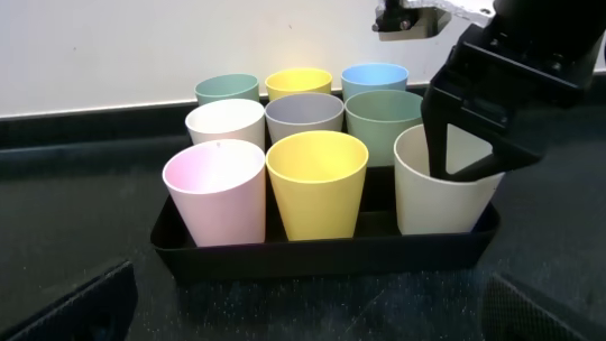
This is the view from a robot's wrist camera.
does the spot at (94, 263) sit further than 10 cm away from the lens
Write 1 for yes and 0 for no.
1
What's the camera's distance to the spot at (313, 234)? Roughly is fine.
28 cm.
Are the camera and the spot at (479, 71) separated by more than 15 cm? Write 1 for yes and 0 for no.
1
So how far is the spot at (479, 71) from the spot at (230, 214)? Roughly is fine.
18 cm.
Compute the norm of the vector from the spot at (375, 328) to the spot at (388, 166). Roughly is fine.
14 cm.
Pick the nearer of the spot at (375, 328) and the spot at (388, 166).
The spot at (375, 328).
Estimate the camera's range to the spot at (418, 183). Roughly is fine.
26 cm.
